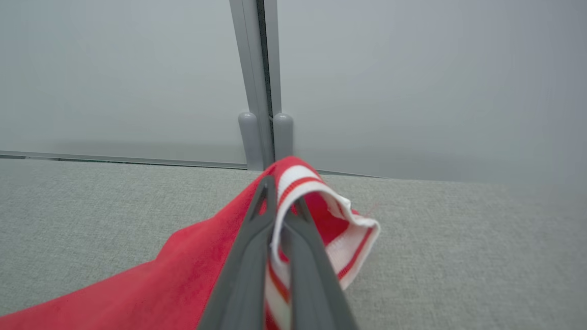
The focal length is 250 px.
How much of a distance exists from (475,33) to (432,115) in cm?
14.3

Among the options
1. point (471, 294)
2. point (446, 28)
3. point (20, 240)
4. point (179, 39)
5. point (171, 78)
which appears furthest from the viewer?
point (171, 78)

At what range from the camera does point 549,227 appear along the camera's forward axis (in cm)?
20.3

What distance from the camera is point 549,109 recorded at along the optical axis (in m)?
0.427

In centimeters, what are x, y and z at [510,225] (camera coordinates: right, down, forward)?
(17.7, 5.0, 20.5)

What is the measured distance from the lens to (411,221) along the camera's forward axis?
0.682 ft

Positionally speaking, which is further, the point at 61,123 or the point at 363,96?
the point at 61,123

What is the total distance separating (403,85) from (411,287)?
350 millimetres

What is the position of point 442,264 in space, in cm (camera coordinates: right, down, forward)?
(10.6, 7.1, 18.0)

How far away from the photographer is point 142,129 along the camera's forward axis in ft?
1.790

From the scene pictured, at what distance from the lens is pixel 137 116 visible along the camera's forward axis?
0.520 meters

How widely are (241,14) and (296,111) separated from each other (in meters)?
0.187

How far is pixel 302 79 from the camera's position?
432 millimetres

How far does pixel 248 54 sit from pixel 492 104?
42.0 cm

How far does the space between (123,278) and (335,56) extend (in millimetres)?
390

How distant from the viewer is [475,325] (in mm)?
153

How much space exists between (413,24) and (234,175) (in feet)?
1.065

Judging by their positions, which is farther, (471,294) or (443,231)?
(443,231)

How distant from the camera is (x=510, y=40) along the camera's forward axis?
35.6 cm

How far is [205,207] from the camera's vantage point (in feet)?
0.715

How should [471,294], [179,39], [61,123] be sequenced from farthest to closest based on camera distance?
[61,123] > [179,39] > [471,294]

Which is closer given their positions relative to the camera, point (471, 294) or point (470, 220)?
point (471, 294)

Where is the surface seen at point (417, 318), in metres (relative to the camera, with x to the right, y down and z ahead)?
(0.078, 0.096, 0.155)
